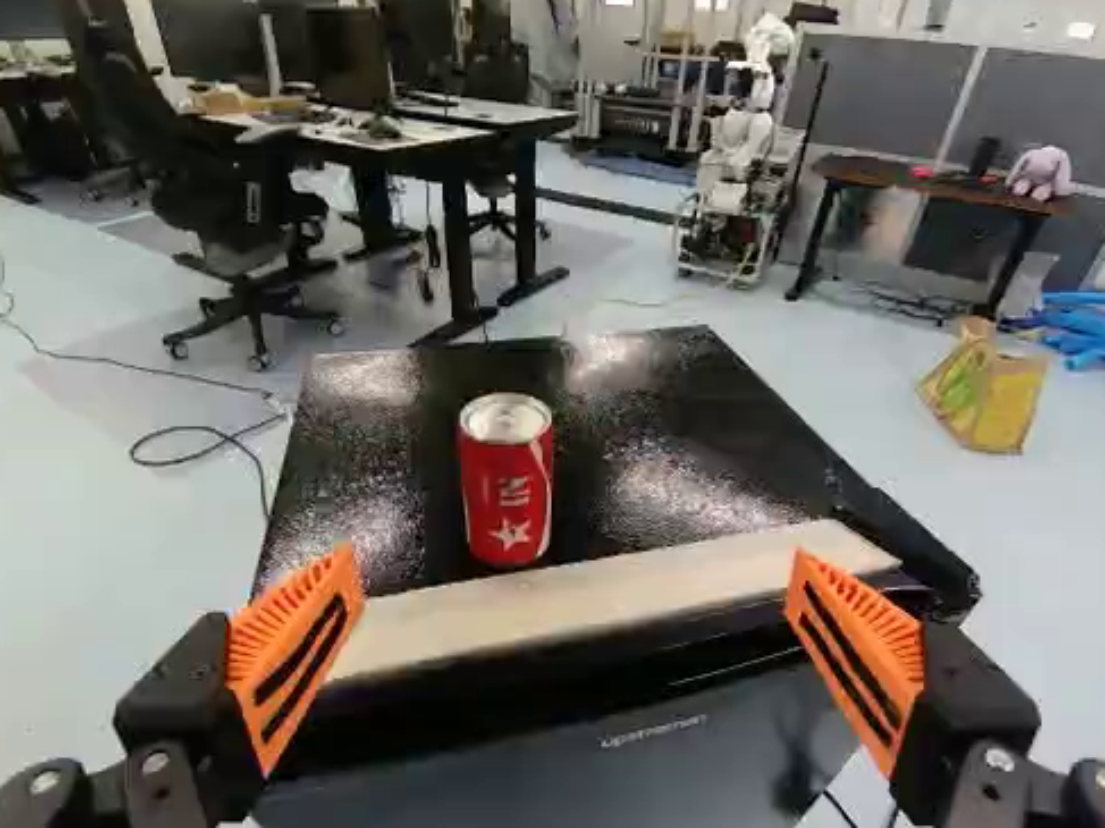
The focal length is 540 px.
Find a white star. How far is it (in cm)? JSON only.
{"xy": [513, 534], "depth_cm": 35.1}
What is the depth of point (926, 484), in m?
1.743
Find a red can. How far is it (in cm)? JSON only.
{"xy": [502, 443], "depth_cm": 31.3}
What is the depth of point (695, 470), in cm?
45.4
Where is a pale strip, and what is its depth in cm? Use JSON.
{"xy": [432, 624], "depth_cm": 32.6}
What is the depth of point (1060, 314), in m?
2.682
